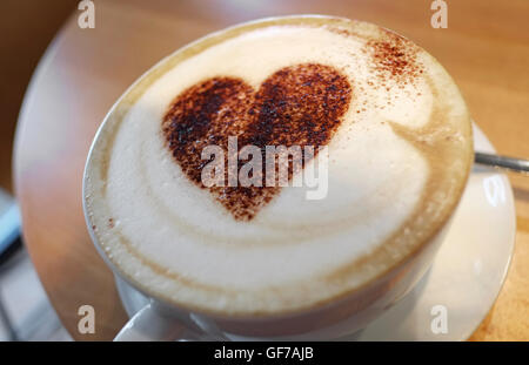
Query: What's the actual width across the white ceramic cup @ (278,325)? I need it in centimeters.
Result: Around 9.8 centimeters.
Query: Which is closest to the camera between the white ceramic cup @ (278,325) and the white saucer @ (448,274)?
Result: The white ceramic cup.
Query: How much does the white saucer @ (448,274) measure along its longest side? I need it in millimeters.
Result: Around 138 millimeters.
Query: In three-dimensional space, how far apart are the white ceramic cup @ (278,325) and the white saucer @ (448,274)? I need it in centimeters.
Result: Around 7.9 centimeters.
